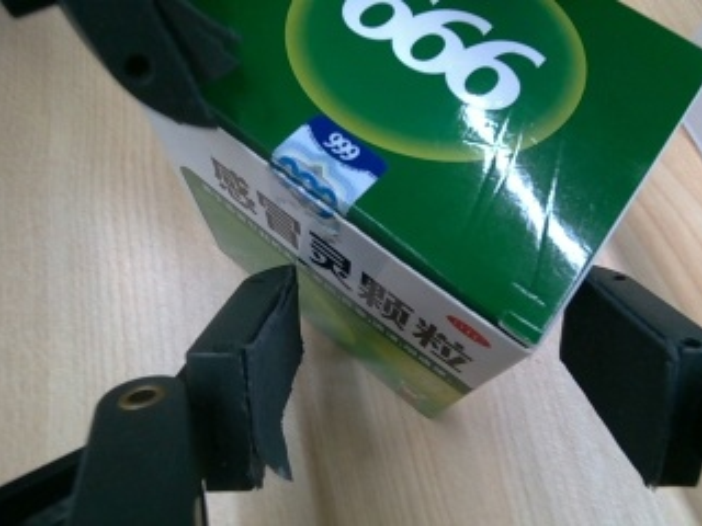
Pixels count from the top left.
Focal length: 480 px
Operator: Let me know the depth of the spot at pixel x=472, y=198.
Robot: 62 millimeters
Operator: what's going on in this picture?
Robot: a black robot gripper is positioned around a green and white carton with chinese writing on its side, sitting on a light wooden surface.
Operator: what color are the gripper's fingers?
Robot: the gripper's fingers are black.
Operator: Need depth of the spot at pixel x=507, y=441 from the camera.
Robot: 127 millimeters
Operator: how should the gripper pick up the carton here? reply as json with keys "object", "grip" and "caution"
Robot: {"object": "medicine carton", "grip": "close the fingers evenly on opposite sides", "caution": "squeeze gently so the cardboard doesn't crush"}
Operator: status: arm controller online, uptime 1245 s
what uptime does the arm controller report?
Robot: 1245 s
